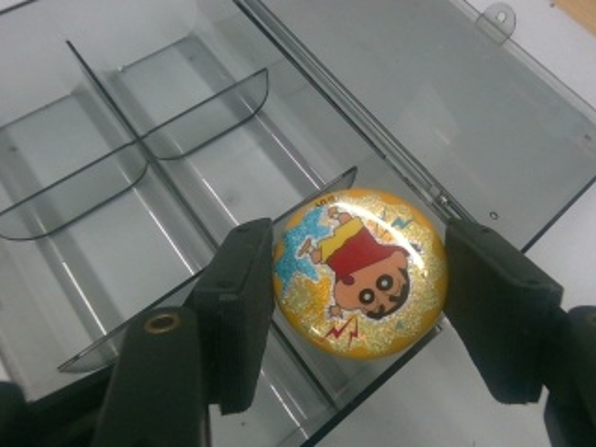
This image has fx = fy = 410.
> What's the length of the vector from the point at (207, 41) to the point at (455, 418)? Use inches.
8.0 inches
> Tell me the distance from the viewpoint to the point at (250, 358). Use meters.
0.073 meters
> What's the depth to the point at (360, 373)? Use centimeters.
14.8 centimeters
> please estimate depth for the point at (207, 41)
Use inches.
8.1 inches
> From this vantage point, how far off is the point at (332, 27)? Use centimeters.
21.4 centimeters
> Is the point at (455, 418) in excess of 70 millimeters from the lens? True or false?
true
